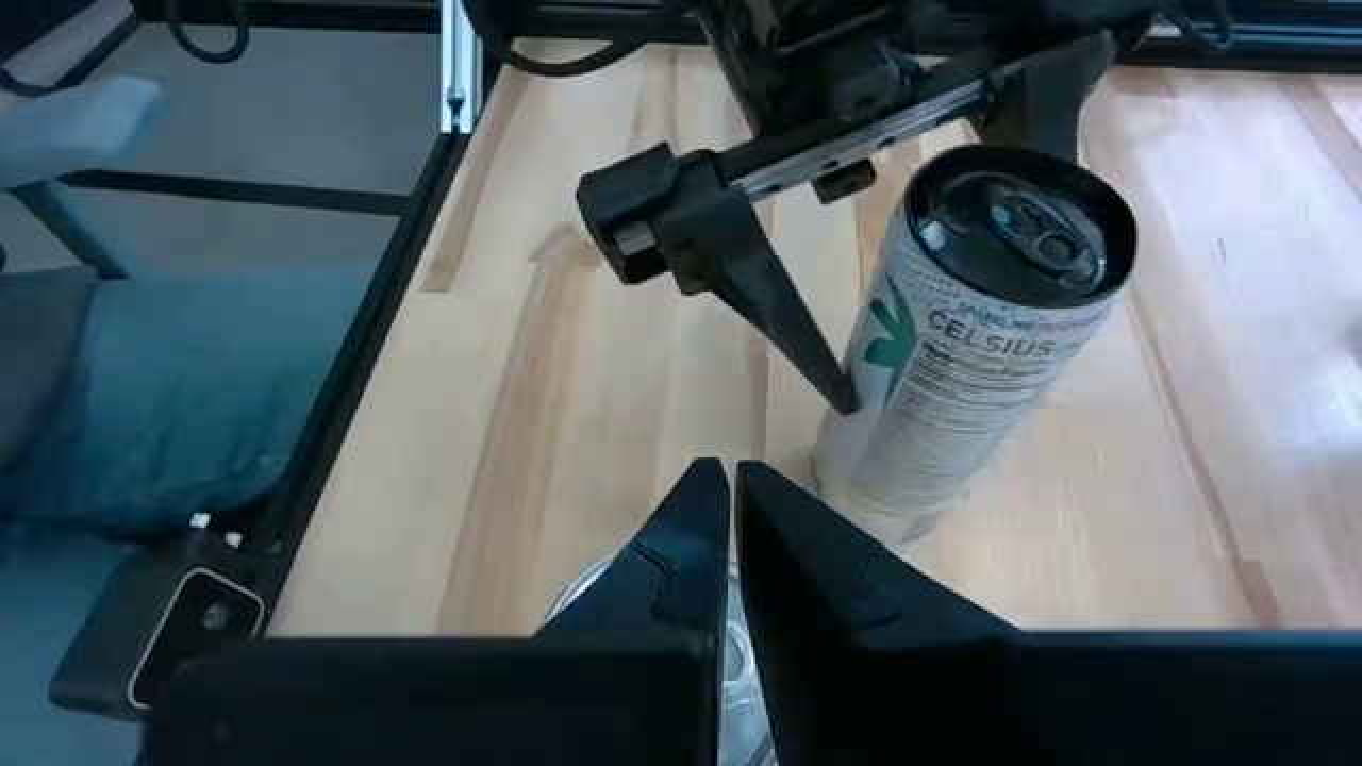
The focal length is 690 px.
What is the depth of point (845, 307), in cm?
35.0
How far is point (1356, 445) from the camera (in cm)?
30.1
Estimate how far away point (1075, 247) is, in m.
0.15
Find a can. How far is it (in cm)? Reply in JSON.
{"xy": [1009, 241], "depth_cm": 15.4}
